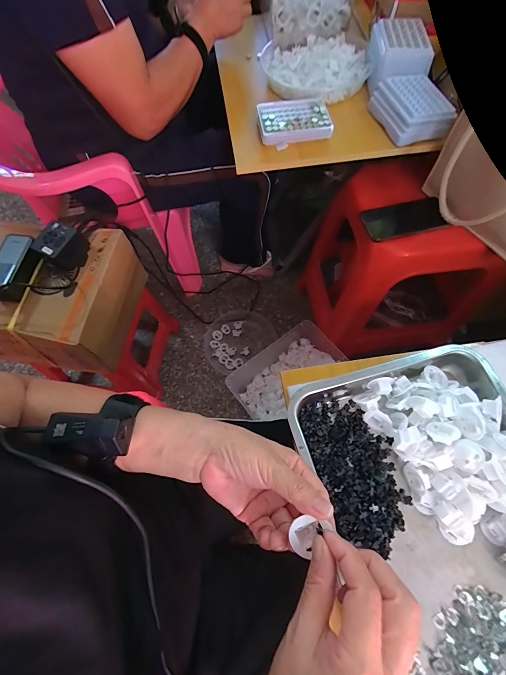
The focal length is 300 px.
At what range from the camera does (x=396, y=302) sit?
107.9 centimetres

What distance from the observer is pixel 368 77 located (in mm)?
675

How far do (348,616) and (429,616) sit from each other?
22.3 centimetres

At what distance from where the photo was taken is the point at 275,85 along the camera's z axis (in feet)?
2.258

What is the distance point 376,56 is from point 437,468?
31.69 inches

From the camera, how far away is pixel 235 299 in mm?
1157

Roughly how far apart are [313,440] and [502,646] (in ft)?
0.838

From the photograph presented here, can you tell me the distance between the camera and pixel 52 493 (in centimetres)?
20.4

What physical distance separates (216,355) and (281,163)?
0.606m

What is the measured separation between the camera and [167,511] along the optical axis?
36.2 centimetres

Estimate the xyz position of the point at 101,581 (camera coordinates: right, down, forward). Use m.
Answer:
(-0.109, 0.176, 0.213)

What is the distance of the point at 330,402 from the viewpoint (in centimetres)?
40.0

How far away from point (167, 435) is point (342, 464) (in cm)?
21.2

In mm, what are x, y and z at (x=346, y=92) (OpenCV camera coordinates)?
(203, -530, 666)

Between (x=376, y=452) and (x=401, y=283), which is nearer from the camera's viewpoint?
(x=376, y=452)

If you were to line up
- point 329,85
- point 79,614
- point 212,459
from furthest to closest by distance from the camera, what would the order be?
point 329,85 > point 212,459 > point 79,614

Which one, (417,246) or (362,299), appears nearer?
(417,246)

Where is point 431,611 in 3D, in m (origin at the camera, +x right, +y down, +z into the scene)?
(0.188, 0.287, 0.309)

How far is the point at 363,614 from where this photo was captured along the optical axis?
0.567 ft

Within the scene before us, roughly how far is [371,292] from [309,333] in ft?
0.853

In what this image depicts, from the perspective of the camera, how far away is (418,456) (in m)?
0.349

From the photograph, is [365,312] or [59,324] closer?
[59,324]

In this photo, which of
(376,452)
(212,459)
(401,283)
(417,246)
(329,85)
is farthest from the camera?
(401,283)
